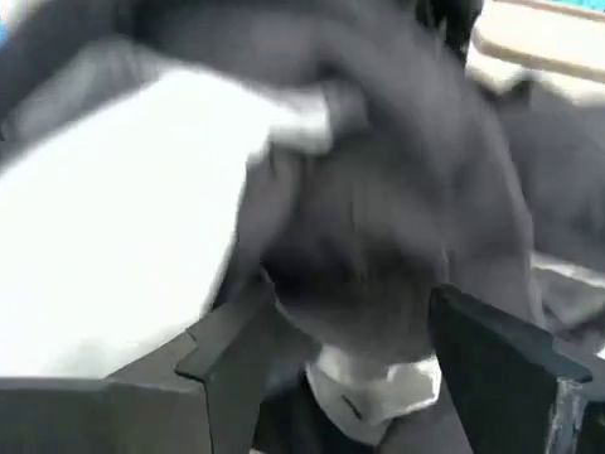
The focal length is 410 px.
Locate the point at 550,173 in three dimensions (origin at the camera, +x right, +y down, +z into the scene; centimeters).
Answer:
(9.6, -2.1, 15.7)

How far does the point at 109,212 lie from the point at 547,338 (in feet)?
0.309

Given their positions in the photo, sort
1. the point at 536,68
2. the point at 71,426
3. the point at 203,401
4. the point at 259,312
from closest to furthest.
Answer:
the point at 71,426 → the point at 203,401 → the point at 259,312 → the point at 536,68

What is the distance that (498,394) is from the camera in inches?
2.79

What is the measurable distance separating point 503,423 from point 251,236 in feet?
0.228

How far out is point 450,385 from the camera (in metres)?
0.091

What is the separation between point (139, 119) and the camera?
101 mm

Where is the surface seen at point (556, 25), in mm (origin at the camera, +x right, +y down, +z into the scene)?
(310, -246, 495)

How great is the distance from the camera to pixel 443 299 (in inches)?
3.65

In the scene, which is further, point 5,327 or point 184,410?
point 5,327

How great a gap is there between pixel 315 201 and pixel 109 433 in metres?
0.088

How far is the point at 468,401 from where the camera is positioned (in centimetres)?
8.2

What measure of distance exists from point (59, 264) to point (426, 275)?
9.9 centimetres

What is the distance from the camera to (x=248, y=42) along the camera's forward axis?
0.107 meters

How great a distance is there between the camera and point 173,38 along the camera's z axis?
0.108 metres

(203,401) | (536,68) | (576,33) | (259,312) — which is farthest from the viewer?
(576,33)

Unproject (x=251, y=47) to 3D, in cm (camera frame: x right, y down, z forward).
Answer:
(-1.3, -4.7, 10.7)

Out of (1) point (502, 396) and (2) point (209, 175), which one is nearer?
(1) point (502, 396)

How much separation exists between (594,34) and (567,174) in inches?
18.12

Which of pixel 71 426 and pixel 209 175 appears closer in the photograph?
pixel 71 426

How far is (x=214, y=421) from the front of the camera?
63mm

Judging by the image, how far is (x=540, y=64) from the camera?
28.0 centimetres
